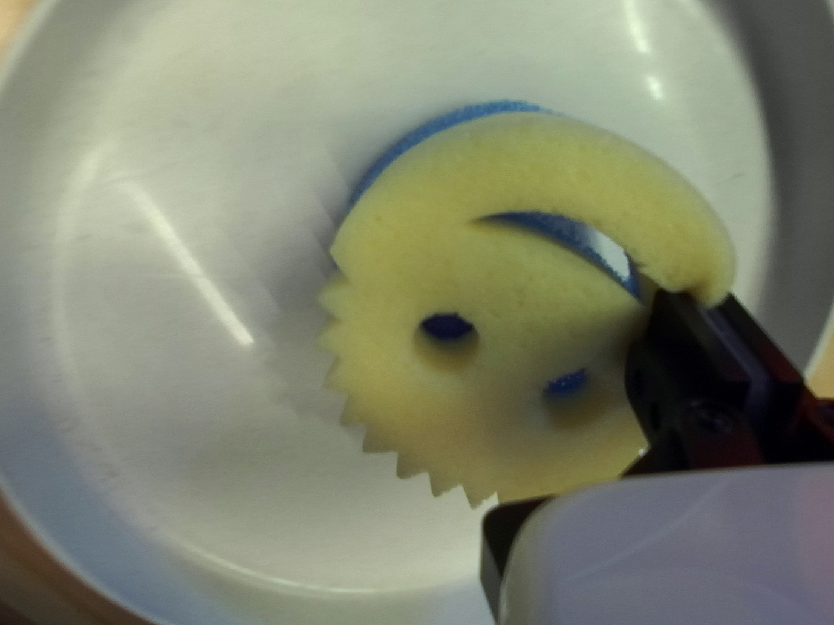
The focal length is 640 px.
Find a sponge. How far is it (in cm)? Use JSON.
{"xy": [505, 266], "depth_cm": 14.2}
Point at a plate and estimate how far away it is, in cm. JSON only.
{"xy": [156, 484], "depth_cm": 19.4}
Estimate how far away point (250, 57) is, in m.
0.152
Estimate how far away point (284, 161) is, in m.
0.165
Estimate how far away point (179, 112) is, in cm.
15.4
